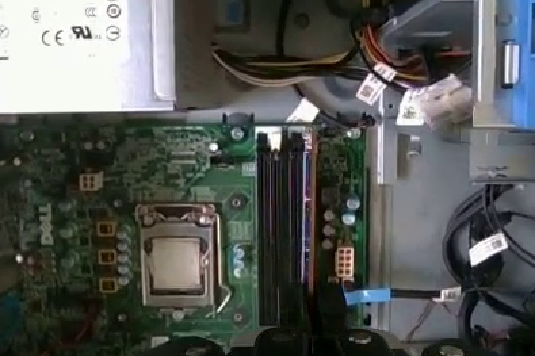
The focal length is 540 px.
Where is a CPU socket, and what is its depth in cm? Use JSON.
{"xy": [179, 234], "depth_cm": 33.7}
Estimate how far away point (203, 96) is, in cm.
27.4
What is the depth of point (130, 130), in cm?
33.5
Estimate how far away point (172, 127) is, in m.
0.34
